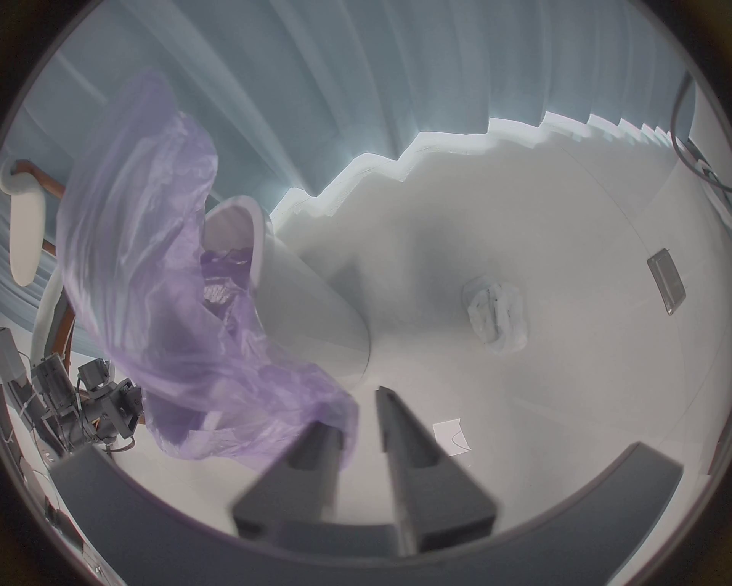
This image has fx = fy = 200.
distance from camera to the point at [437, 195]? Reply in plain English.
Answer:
The distance between the lens and the point at [437, 195] is 36 cm.
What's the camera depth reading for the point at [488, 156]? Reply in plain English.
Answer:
The distance from the camera to the point at [488, 156] is 36 cm.
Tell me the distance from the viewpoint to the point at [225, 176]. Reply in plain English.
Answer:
The range from the camera to the point at [225, 176] is 36 cm.
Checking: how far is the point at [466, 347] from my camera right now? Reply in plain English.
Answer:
Measured from the camera, the point at [466, 347] is 25 cm away.
